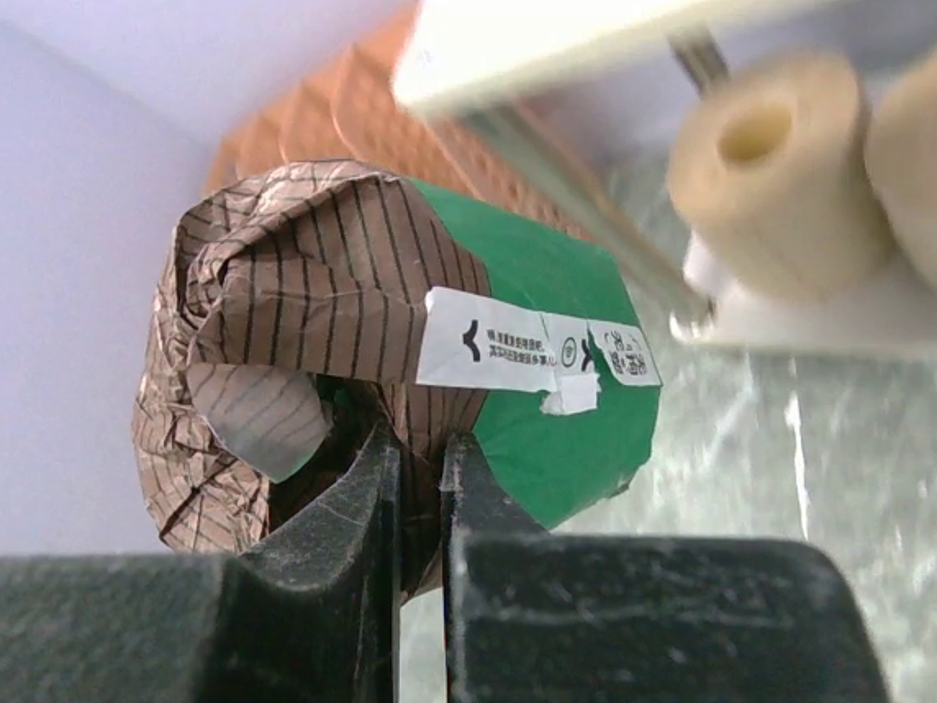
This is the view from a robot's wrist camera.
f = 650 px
Measured along its longest side, the white roll at column 769, row 182 is about 147 millimetres.
